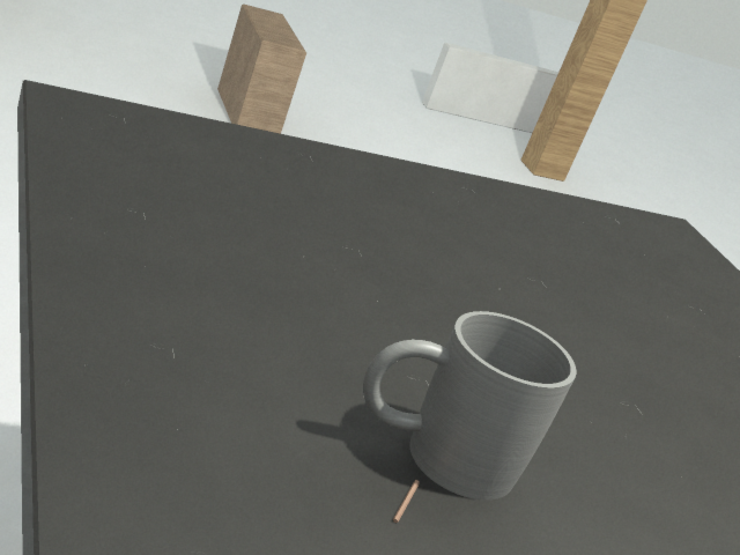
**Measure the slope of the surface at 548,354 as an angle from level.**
90°

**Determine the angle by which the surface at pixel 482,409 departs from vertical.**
1°

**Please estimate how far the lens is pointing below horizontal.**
26°

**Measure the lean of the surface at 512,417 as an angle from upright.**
1°

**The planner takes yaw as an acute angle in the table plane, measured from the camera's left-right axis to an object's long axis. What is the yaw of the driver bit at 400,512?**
70°

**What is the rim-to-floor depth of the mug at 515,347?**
7.7 centimetres

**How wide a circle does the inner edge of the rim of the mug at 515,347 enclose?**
6.7 centimetres

